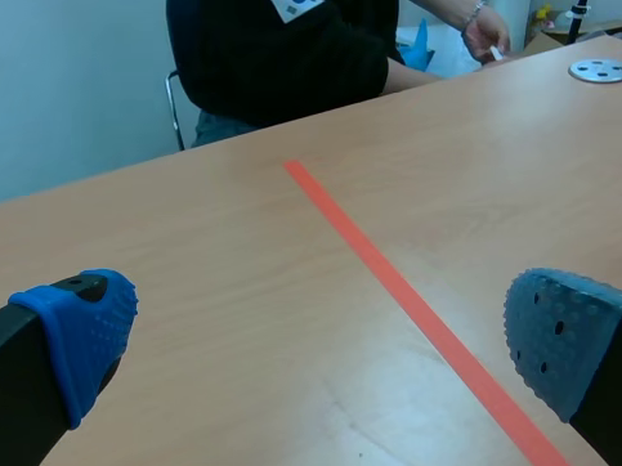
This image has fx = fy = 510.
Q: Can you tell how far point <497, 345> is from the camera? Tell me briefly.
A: About 37.2 centimetres from the camera.
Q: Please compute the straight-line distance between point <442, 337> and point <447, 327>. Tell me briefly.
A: Roughly 1.2 centimetres.
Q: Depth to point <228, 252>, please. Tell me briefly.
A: Roughly 46.9 centimetres from the viewpoint.
